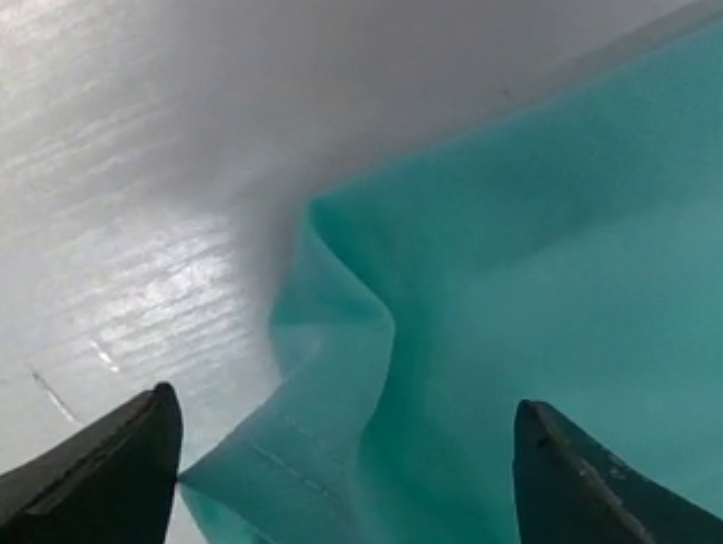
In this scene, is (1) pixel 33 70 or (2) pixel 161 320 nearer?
(1) pixel 33 70

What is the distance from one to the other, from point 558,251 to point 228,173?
0.227 feet

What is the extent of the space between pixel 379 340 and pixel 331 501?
44mm

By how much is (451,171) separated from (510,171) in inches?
0.46

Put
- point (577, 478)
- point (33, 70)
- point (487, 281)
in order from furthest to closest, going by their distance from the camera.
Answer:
point (487, 281), point (33, 70), point (577, 478)

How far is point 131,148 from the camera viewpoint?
17.5 cm

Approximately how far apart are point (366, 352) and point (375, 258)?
0.020m

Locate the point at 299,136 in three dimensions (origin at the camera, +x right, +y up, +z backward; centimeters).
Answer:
(-1.2, 2.6, -17.6)

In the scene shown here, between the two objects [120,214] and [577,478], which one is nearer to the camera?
[577,478]

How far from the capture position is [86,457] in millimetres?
110

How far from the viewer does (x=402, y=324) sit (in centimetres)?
19.4

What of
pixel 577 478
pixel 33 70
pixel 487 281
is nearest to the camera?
pixel 577 478

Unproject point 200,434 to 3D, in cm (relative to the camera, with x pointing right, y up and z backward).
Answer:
(-3.7, -3.8, -20.6)

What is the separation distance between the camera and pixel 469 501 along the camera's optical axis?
0.215 metres

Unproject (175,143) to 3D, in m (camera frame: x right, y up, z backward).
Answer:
(-0.036, 0.025, -0.175)

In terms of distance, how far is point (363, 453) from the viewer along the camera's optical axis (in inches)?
8.01

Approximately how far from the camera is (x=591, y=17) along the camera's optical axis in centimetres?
16.9

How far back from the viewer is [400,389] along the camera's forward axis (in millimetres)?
200

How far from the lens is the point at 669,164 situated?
0.178 m

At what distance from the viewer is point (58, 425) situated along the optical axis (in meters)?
0.202

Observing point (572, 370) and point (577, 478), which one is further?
point (572, 370)
